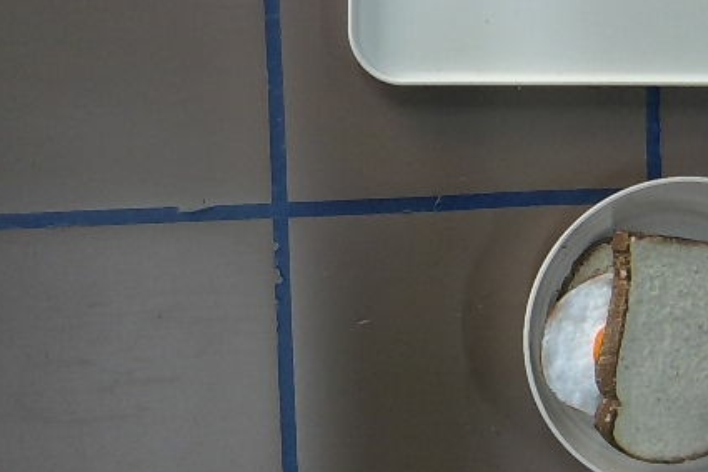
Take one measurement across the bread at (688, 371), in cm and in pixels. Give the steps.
Actual size ≈ 13.6 cm
Endpoints: (677, 461), (704, 242)
Apparent size = √((704 - 677)² + (461 - 242)²) = 221 px
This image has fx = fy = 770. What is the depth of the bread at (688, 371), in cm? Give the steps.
Depth = focal length · actual size / apparent size = 770 · 13.6 / 221 = 47.4 cm
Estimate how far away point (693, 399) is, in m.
0.475
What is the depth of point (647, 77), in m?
0.491
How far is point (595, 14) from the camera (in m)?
0.489
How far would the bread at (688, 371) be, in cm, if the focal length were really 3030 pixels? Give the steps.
Depth = focal length · actual size / apparent size = 3030 · 13.6 / 221 = 186.5 cm
